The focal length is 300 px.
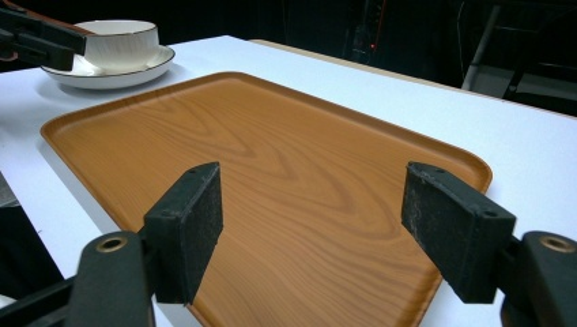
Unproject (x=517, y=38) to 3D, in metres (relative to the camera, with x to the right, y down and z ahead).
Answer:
(1.111, -0.601, 1.420)

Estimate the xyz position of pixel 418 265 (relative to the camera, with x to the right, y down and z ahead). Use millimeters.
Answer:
(83, 65, 188)

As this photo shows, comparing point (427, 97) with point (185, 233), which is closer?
point (185, 233)

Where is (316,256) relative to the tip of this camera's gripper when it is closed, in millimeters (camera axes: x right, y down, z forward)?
(10, 54, 79)

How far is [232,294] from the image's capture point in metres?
0.169

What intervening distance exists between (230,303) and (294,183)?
113mm

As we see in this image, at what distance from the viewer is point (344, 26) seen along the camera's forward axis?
194.3cm

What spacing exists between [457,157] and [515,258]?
0.821 ft

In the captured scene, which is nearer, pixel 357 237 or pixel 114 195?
pixel 357 237

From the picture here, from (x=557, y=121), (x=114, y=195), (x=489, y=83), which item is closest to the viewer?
(x=114, y=195)

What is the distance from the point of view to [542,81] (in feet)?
4.493

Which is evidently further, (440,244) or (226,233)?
(226,233)

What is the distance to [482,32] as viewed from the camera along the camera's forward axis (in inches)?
62.46

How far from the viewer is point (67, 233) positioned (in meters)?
0.205

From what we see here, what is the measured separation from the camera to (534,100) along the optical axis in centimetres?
99.4

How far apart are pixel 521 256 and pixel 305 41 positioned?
2.202m

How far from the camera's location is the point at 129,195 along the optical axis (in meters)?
0.236

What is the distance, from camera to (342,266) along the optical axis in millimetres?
186

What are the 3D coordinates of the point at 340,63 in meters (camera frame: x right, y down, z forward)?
(0.108, -0.204, 0.606)

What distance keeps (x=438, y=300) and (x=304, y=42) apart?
2.130m

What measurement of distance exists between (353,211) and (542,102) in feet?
3.661

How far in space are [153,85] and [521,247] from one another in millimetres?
473

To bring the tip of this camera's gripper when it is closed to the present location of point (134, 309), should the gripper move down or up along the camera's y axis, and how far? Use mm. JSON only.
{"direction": "down", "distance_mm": 17}

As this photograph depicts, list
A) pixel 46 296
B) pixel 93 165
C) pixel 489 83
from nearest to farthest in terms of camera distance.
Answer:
pixel 46 296 < pixel 93 165 < pixel 489 83

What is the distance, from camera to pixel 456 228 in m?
0.075

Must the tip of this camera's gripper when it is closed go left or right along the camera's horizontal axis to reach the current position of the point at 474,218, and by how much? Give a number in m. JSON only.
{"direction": "right", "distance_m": 0.035}

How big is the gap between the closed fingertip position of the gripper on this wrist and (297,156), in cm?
17.4
